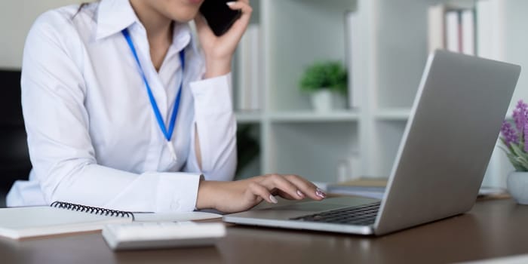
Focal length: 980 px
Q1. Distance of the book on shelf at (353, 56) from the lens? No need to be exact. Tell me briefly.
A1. Close to 2.5 m.

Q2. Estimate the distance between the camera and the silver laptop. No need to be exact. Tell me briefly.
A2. 1.2 m.

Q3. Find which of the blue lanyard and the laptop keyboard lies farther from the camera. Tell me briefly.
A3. The blue lanyard is more distant.

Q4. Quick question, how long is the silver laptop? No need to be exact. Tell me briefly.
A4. I make the silver laptop about 0.4 m.

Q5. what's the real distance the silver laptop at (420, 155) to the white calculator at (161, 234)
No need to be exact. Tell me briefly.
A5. About 0.3 m.

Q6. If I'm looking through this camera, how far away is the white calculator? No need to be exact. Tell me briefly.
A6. Roughly 1.1 m.

